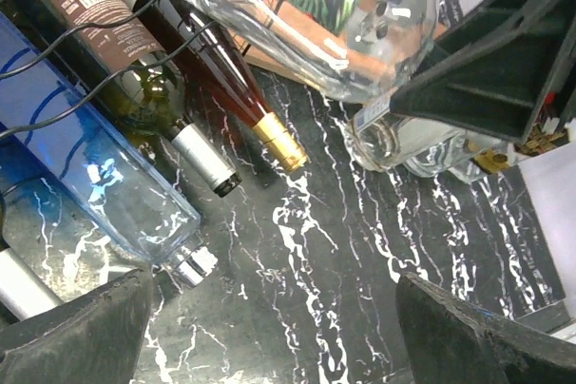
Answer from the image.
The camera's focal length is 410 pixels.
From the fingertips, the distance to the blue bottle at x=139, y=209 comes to 19 cm.
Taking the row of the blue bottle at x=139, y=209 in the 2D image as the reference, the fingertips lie below it.
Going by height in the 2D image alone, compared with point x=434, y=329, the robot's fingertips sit higher.
